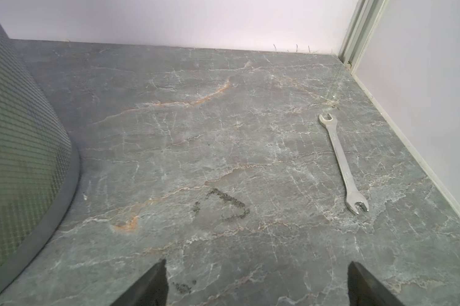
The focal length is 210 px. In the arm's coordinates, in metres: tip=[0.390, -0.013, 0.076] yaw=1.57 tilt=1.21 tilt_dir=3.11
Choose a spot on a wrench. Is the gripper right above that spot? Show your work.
Wrench: pixel (355, 197)
Going straight down, the gripper lands at: (247, 303)
Error right in the picture ≈ 0.104 m
Error up in the picture ≈ 0.082 m
Picture right, in the arm's axes = (cos(yaw), sin(yaw)) = (cos(1.57), sin(1.57)) = (0.001, 1.000)
Picture up, in the arm's axes = (-sin(yaw), cos(yaw)) = (-1.000, 0.001)
Move = error right × picture right + error up × picture up = 0.104 × (0.001, 1.000) + 0.082 × (-1.000, 0.001) = (-0.082, 0.104) m
New position = tip + move = (0.390, -0.013) + (-0.082, 0.104) = (0.308, 0.091) m
Length of the move = √((-0.082)² + 0.104²) = 0.132 m
Lined up (within 0.02 m)? 0.132 ≥ 0.02, so no
